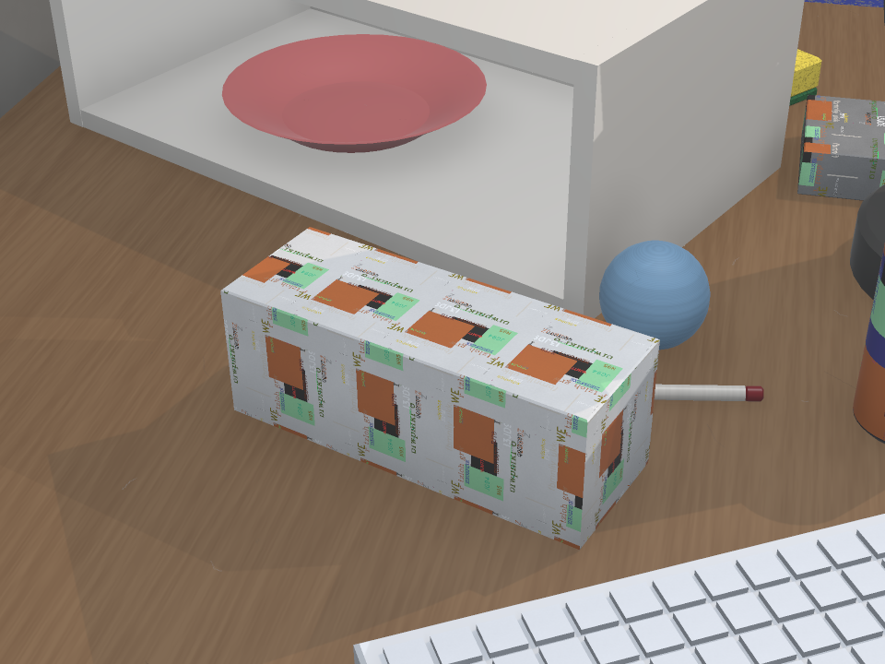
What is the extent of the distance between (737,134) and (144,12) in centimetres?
41.9

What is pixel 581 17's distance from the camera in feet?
2.35

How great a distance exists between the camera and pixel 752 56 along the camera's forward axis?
806 mm

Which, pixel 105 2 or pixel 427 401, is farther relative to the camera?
pixel 105 2

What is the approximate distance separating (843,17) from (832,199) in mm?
309

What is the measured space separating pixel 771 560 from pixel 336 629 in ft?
0.59

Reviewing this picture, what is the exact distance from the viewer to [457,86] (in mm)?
943

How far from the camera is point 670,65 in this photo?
0.73 meters

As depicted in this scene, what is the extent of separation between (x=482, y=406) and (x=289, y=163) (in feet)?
1.11

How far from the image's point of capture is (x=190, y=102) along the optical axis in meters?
0.96

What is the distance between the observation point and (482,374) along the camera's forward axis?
594 mm

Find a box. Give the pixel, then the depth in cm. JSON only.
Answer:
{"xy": [444, 381], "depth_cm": 60.1}

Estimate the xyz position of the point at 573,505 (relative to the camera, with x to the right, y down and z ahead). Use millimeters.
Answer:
(56, 74, 595)

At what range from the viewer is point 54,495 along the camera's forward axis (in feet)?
2.10

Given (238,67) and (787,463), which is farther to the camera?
(238,67)

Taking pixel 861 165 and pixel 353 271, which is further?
pixel 861 165

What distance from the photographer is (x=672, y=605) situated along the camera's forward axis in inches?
21.90

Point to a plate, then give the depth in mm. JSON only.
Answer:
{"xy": [354, 91], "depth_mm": 962}

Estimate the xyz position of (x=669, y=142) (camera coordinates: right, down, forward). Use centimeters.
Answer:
(12.3, -10.3, 75.7)
